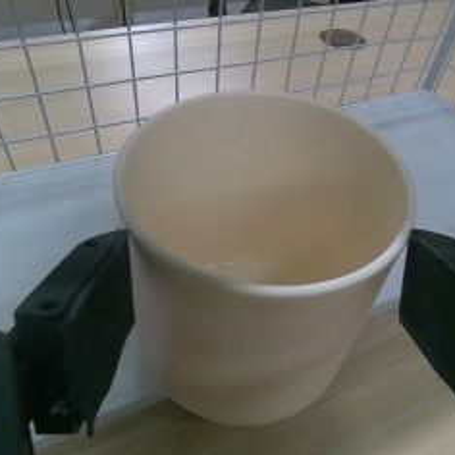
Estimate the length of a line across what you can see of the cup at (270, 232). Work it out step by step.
Actual size ≈ 11.7 cm
Edges: (248, 92), (298, 410)
Apparent size = √((298 - 248)² + (410 - 92)²) = 322 px
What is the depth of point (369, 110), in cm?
31.3
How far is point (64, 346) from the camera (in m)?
0.066
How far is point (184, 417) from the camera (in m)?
0.171
